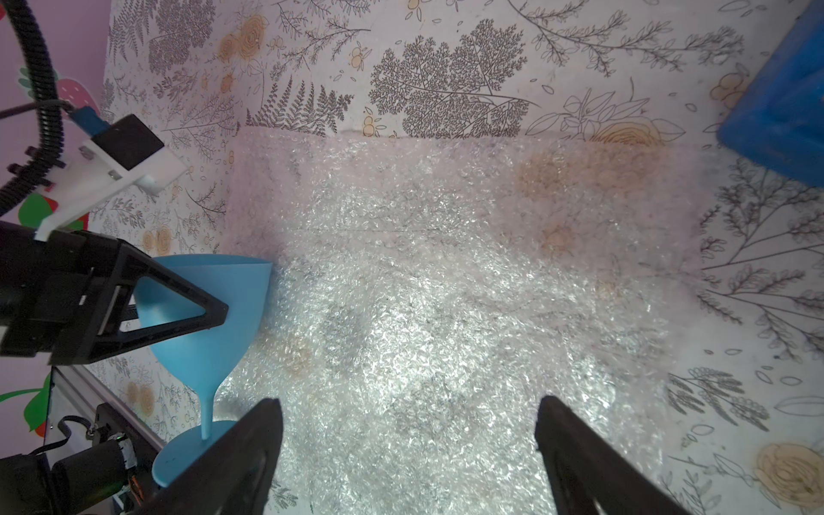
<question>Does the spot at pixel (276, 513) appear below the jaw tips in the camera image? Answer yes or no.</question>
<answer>Yes</answer>
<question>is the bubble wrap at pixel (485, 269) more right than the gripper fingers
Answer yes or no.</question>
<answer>Yes</answer>
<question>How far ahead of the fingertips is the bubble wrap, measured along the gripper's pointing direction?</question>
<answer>0.112 metres</answer>
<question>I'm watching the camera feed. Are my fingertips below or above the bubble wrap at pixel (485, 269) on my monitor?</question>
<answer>Below</answer>
